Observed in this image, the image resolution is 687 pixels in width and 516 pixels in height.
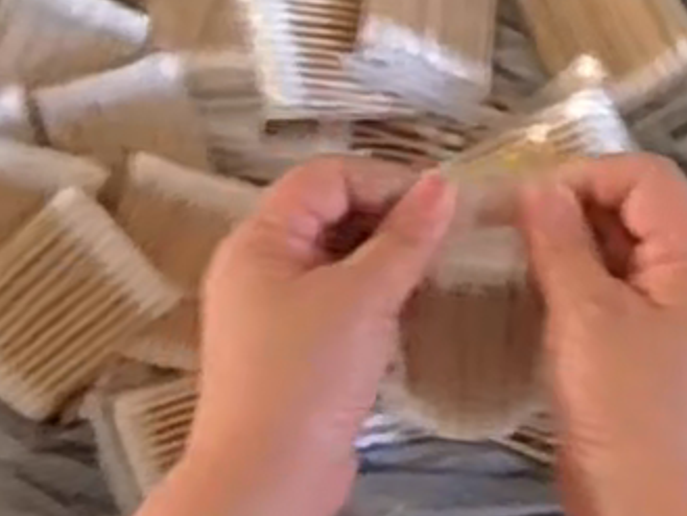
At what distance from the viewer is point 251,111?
1.876 ft

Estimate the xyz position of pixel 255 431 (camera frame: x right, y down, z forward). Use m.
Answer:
(-0.026, 0.051, 0.443)

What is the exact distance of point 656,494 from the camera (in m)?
0.432

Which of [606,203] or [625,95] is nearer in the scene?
[606,203]

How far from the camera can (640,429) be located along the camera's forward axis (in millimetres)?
438

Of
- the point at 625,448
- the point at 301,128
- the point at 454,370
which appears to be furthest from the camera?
the point at 301,128

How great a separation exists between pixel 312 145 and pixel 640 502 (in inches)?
8.38

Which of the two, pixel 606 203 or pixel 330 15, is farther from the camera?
pixel 330 15

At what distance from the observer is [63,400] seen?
0.557 m

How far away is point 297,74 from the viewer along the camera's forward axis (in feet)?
1.813

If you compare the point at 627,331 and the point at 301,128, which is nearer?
the point at 627,331

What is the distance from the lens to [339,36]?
561 millimetres

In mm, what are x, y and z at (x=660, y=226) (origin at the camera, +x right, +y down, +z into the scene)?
(102, -10, 477)

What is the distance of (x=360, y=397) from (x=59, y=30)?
0.670 feet

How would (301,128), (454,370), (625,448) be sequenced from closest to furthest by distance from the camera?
(625,448), (454,370), (301,128)

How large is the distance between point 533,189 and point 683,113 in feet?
0.396

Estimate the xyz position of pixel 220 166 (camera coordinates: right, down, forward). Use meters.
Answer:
(-0.047, -0.036, 0.580)

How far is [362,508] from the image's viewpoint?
22.14 inches

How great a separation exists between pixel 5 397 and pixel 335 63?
0.171 metres

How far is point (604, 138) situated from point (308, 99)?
0.110 meters

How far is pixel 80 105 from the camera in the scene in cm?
55.9

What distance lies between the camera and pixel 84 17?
0.568 metres

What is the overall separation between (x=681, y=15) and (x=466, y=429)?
0.595 feet
